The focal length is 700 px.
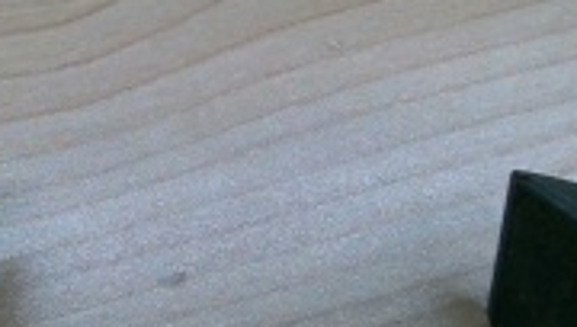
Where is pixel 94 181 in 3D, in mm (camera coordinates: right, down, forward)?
(-33, 3, 116)

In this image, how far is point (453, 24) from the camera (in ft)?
0.47

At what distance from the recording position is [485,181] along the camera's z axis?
128mm

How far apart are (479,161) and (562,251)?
4.4 centimetres

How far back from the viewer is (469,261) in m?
0.12

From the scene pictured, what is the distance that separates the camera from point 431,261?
120mm

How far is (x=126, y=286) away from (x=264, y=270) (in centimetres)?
2.3

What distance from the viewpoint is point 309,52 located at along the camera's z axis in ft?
0.44

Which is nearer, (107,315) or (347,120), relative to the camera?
(107,315)

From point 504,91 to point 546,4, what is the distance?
2.4 centimetres

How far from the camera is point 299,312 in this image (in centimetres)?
11.2

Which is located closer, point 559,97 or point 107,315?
point 107,315

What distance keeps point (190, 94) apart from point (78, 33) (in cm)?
2.5

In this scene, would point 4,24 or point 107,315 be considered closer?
point 107,315

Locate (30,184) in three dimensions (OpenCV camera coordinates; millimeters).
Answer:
(-44, 4, 114)

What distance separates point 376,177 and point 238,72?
0.103ft

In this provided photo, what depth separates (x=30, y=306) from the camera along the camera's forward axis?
4.15 inches

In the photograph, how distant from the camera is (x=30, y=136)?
0.386 ft

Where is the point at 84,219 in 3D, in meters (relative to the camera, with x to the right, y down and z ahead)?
(-0.034, 0.009, 0.113)

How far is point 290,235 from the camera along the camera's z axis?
0.12 meters

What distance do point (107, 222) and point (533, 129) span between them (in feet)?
0.26
